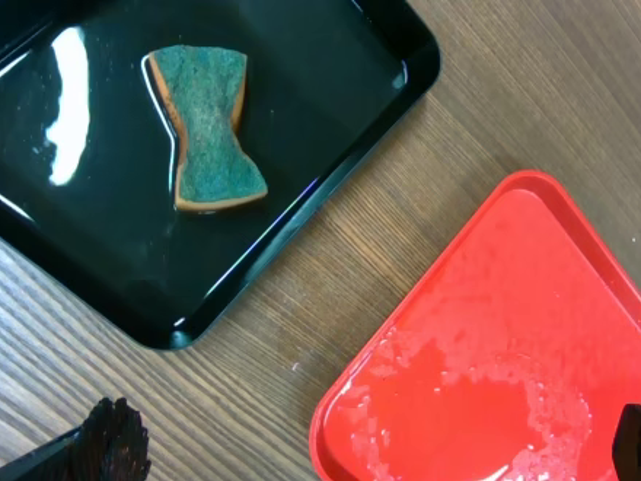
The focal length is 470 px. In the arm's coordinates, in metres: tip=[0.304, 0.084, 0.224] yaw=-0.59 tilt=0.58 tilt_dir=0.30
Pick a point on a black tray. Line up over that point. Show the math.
Black tray: at (156, 263)
Spot straight below the gripper: (240, 308)
Error right in the image ≈ -0.050 m
Error up in the image ≈ 0.030 m
Image right, in the arm's axes = (cos(yaw), sin(yaw)) = (cos(-0.59), sin(-0.59)) = (0.831, -0.556)
Image up, in the arm's axes = (-sin(yaw), cos(yaw)) = (0.556, 0.831)
Move = error right × image right + error up × image up = -0.050 × (0.831, -0.556) + 0.030 × (0.556, 0.831) = (-0.025, 0.053) m
Target = tip + move = (0.304, 0.084) + (-0.025, 0.053) = (0.279, 0.137) m
Length of the move = √((-0.025)² + 0.053²) = 0.059 m
Lined up to begin with (within 0.02 m)? 0.059 ≥ 0.02, so no
